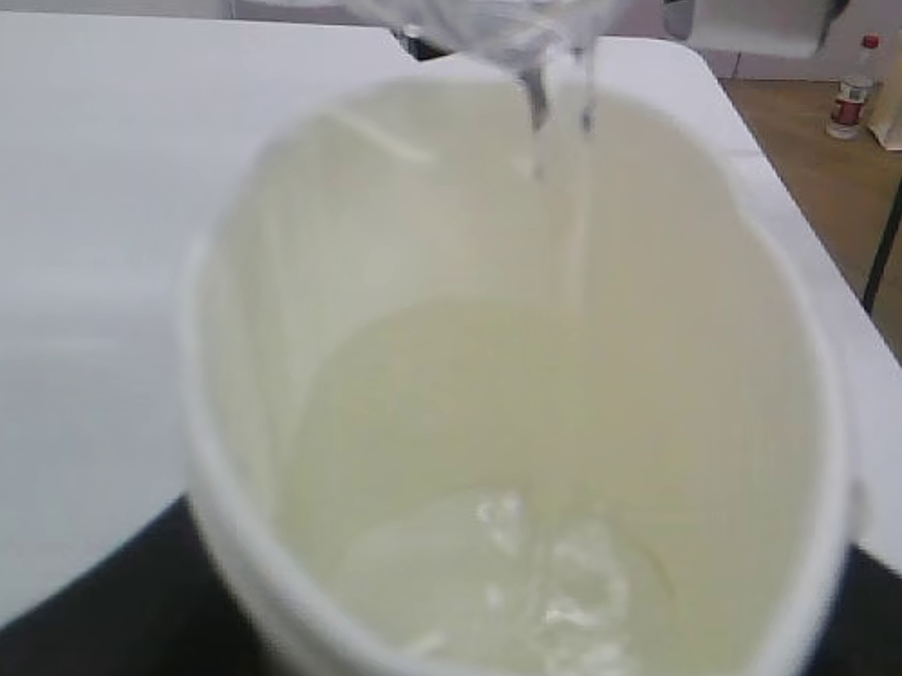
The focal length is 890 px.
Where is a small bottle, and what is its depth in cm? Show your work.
Pixel: (855, 87)
Edges: (839, 138), (872, 35)
Span in pixels = sqrt((872 - 839)^2 + (138 - 35)^2) = 108 px
Real span: about 21.8 cm
Depth = focal length * real span / span in pixels = 890 * 21.8 / 108 = 179.6 cm
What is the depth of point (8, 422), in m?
0.247
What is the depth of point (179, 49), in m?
0.460
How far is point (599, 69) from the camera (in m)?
0.477
